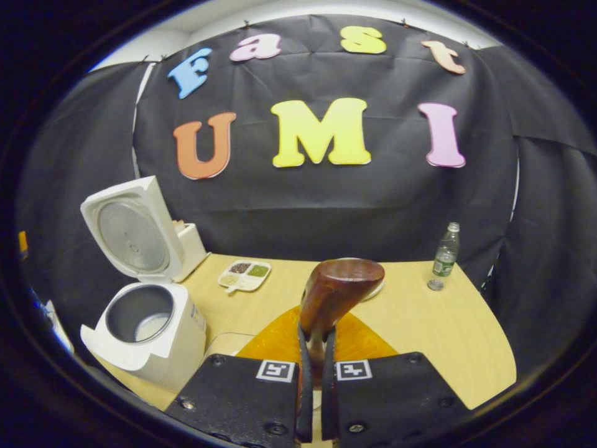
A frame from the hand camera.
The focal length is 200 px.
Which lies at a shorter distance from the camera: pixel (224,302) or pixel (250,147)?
That would be pixel (224,302).
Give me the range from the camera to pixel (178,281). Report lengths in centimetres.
Roughly 60.4 centimetres from the viewpoint.
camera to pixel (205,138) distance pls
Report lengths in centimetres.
71.1 centimetres.
